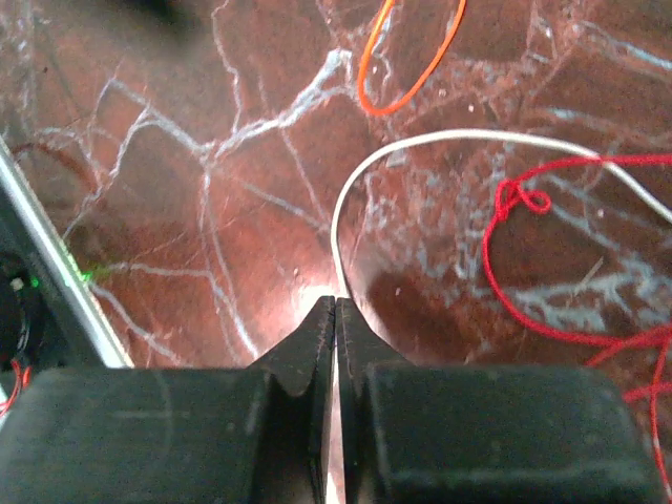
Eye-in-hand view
**Based on this photo, what's the distance between the spot at pixel [177, 351] and the spot at pixel [507, 317] in millimetres? No need to be exact.**
156

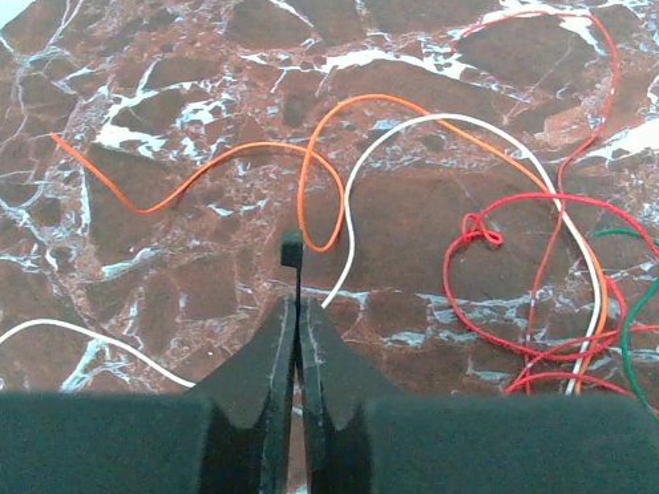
**Based on this photo, what's the distance between the spot at pixel [283, 97] and the spot at pixel [234, 393] in millimetres? No need to be exact.**
257

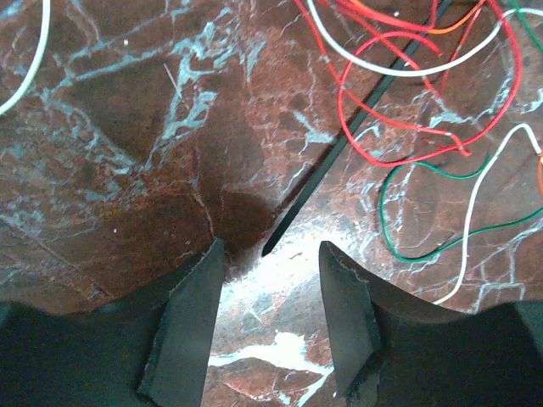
**Based on this photo, what's the distance between the spot at pixel [95, 83] and the spot at pixel [304, 188] in millimetres? No need to be exact.**
101

